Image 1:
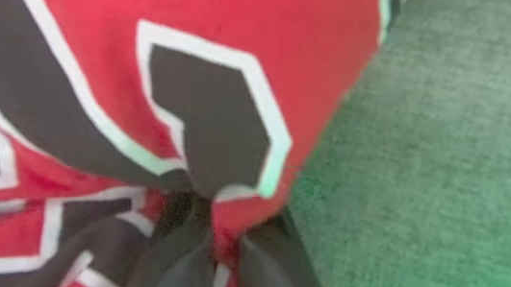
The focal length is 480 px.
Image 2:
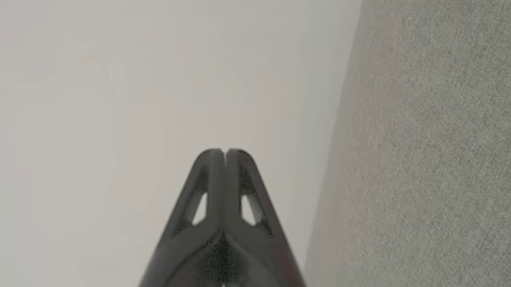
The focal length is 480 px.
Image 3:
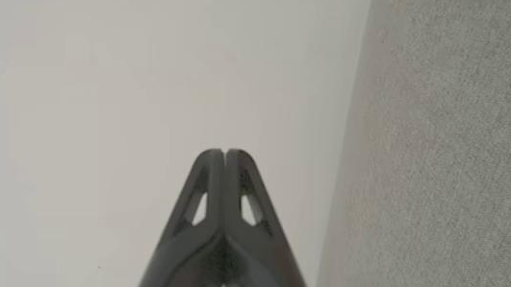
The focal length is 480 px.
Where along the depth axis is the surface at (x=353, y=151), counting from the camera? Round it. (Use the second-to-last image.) ~37 centimetres.
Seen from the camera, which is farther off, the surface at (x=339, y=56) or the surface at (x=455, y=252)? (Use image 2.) The surface at (x=339, y=56).
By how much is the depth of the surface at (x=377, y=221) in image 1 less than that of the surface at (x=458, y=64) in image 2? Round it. 14 centimetres.
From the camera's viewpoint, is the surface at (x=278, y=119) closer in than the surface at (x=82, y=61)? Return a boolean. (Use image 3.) False
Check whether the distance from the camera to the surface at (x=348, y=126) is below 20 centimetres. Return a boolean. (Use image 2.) False
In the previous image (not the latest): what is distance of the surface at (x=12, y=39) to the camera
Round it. ~60 centimetres.
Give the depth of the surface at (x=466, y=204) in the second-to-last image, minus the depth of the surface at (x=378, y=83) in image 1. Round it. 14 centimetres.
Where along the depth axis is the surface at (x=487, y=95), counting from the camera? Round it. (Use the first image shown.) ~8 centimetres.
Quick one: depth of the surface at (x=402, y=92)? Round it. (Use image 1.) ~8 centimetres.
